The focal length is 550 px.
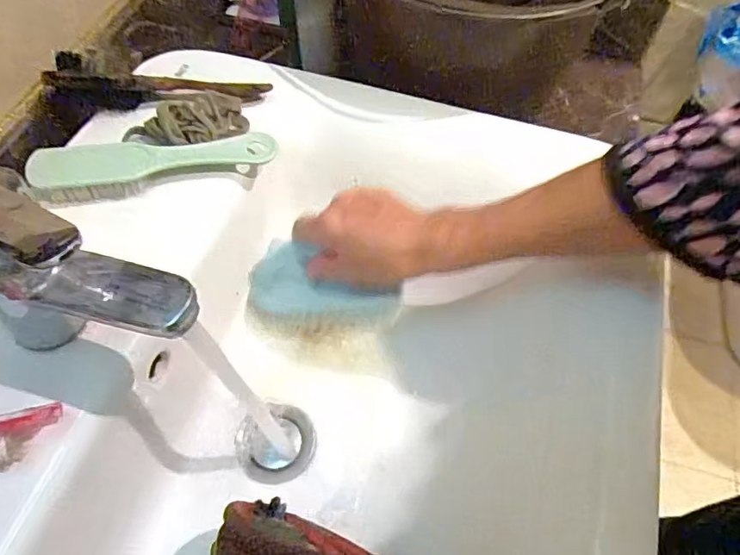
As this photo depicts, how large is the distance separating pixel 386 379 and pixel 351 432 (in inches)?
1.88

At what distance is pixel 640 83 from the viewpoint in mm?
602

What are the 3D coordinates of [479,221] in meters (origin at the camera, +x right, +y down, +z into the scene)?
(0.068, -0.035, 0.345)

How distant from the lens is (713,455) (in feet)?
3.299

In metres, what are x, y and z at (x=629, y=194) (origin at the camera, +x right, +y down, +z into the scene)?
(0.140, -0.045, 0.297)

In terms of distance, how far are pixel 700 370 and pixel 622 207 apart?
3.073ft

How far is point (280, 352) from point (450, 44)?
335mm

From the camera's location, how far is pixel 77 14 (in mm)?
465

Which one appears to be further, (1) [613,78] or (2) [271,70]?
(1) [613,78]

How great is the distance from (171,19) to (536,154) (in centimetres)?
34.0

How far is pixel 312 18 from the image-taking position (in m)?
0.488

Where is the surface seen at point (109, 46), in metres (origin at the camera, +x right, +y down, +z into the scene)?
(-0.212, -0.188, 0.450)

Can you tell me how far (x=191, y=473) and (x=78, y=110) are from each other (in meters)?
0.270

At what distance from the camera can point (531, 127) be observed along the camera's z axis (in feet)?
1.410

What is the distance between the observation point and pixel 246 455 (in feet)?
1.333

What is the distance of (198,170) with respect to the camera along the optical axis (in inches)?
14.79

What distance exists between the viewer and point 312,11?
481 mm

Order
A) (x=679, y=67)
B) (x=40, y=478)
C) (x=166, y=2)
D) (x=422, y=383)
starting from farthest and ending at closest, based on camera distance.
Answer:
(x=679, y=67)
(x=166, y=2)
(x=422, y=383)
(x=40, y=478)

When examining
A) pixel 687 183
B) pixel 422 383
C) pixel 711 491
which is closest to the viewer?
pixel 687 183

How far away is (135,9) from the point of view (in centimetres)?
45.2

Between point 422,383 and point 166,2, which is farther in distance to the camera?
point 166,2

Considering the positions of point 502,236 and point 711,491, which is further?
point 711,491

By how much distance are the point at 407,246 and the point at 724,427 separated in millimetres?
960
